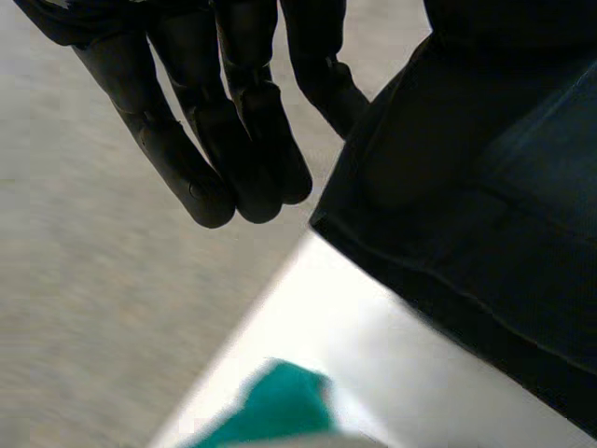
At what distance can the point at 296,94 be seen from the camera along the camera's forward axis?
59.1 centimetres

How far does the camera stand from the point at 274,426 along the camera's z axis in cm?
32.0

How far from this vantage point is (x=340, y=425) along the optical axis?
11.71 inches

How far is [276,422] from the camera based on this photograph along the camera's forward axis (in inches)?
12.63

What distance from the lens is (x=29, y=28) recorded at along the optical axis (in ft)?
1.51

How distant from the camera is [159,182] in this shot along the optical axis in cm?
51.9
